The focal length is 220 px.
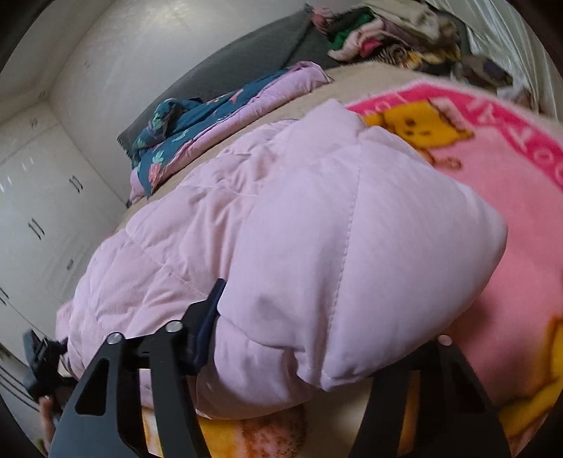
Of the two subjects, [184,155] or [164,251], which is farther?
[184,155]

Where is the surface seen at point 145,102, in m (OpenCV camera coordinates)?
(-1.362, -1.294, 1.581)

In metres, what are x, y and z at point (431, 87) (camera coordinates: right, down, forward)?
(0.322, -0.304, 0.294)

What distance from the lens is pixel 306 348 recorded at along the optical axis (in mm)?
61

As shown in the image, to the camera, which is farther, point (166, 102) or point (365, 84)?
point (166, 102)

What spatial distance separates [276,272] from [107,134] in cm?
280.8

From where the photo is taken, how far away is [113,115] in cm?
158.2

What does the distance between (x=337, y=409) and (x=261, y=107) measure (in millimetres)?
1052

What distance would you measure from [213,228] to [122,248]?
0.102 m

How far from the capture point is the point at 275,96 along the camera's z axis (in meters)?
0.867

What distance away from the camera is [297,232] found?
0.071m

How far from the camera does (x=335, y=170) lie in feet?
0.264

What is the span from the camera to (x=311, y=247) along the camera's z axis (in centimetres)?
6.7

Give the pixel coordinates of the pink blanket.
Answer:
(492, 218)

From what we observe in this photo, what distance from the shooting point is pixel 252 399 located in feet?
0.221

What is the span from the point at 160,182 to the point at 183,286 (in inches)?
48.15

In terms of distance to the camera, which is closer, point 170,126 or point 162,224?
point 162,224

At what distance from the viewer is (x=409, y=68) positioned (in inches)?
32.86
